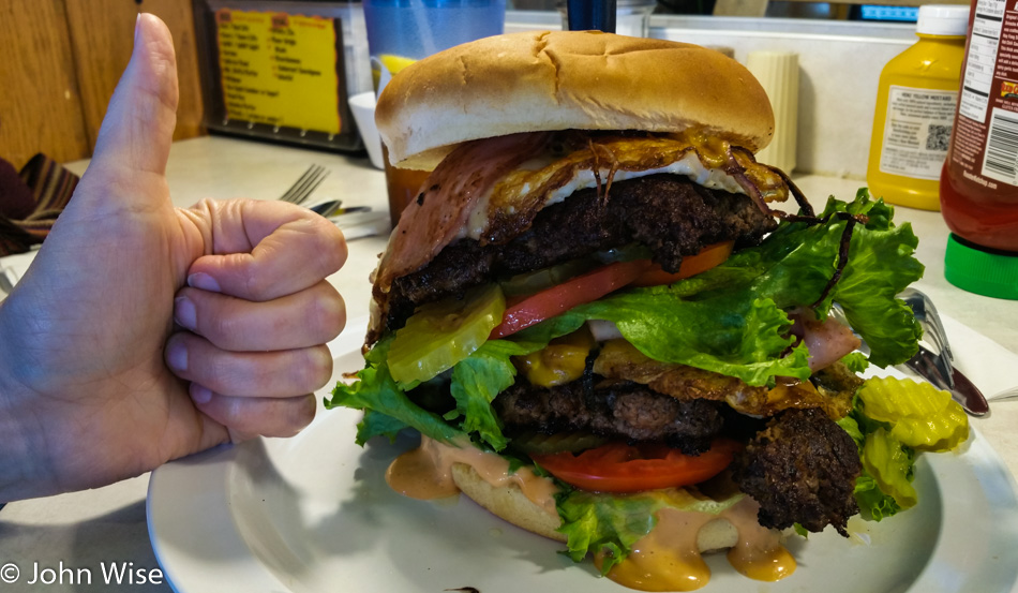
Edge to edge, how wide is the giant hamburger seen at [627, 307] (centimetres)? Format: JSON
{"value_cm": 15.9}
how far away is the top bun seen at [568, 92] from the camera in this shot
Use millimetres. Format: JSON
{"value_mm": 328}
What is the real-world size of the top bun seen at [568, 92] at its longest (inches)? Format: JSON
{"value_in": 4.5}
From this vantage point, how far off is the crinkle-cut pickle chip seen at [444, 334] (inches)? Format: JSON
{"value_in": 13.7}
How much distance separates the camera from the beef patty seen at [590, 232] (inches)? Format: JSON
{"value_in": 13.4}
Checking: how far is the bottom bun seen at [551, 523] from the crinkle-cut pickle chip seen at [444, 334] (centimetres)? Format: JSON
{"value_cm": 6.9}
